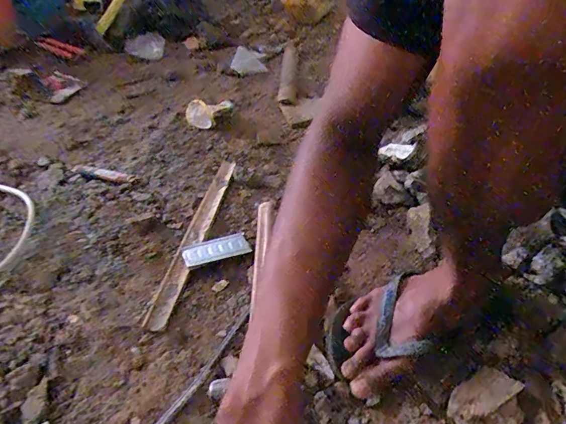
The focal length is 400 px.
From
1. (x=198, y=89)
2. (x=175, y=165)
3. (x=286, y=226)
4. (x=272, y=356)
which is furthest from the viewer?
(x=198, y=89)

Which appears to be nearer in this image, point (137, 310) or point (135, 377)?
point (135, 377)

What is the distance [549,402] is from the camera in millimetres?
453

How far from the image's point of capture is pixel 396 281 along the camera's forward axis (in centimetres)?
52.5

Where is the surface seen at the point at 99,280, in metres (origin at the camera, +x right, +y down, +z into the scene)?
(-0.262, 0.098, 0.571)

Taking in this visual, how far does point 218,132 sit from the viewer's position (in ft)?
2.804

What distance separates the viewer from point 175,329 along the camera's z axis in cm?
52.0

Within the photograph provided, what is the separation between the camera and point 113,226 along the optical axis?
2.064 ft

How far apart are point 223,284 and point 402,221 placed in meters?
0.318

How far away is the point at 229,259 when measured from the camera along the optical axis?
58.9cm

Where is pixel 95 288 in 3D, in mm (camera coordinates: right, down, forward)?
(-264, 108, 562)

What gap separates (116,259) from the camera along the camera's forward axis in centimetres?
59.4

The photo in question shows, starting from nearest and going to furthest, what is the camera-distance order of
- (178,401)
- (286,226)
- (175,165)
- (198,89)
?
(178,401), (286,226), (175,165), (198,89)

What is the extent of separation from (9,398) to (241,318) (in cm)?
26.9

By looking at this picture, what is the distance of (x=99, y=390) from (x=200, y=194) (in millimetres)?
351

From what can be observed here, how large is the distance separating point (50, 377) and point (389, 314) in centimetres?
40.8

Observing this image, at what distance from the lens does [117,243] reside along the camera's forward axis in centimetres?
61.0

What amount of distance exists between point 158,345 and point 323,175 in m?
0.384

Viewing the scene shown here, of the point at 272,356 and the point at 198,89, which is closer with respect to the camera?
the point at 272,356

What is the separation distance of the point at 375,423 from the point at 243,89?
0.820m

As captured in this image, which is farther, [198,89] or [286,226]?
[198,89]

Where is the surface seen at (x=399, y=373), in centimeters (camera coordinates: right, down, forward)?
(13.6, 18.9, 46.6)

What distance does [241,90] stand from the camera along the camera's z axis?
100.9 centimetres
